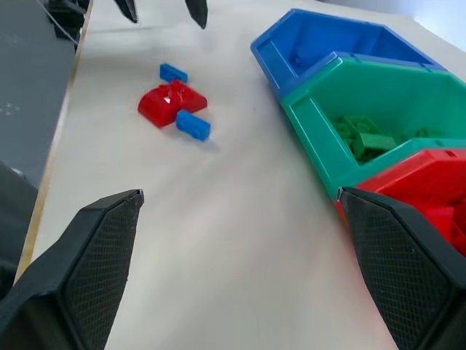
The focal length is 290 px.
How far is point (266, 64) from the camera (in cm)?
32.5
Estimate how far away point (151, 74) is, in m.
0.319
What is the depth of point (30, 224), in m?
0.172
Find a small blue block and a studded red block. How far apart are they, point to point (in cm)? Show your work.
Small blue block: at (193, 125), depth ≈ 25.5 cm
Studded red block: at (161, 105), depth ≈ 25.6 cm
Offset across the image ≈ 3.4 cm
Depth offset = 25.6 - 25.5 = 0.1 cm
Straight-line distance = √(offset across the image² + depth offset²) = √(3.4² + 0.1²) = 3.4 cm
